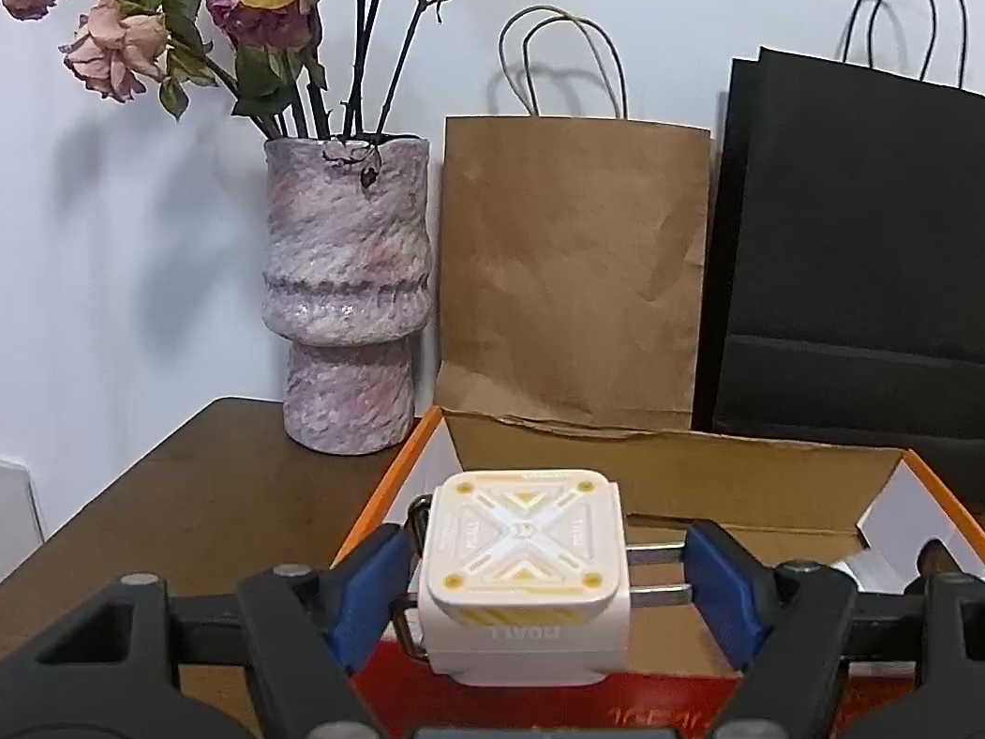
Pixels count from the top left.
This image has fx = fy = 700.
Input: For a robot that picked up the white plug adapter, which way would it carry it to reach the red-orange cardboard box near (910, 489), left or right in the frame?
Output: Right
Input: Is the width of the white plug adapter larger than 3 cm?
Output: Yes
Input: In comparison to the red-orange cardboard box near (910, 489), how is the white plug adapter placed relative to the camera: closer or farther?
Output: Closer
